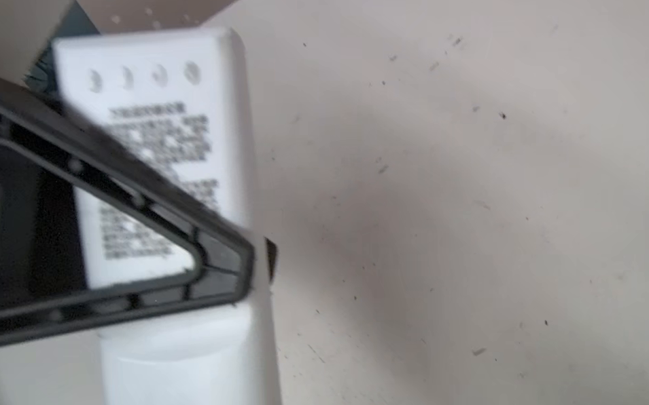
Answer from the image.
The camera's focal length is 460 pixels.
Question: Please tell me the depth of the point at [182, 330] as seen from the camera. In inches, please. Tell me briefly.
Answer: The point at [182, 330] is at a depth of 5.3 inches.

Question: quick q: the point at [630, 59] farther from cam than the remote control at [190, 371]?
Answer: Yes.

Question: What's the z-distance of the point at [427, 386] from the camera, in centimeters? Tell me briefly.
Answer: The point at [427, 386] appears at a camera distance of 26.5 centimeters.

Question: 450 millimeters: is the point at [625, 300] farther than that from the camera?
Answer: No.

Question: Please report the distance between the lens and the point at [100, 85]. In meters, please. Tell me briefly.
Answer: The point at [100, 85] sits 0.138 meters from the camera.

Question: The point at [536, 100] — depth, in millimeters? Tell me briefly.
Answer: The point at [536, 100] has a depth from the camera of 372 millimeters.

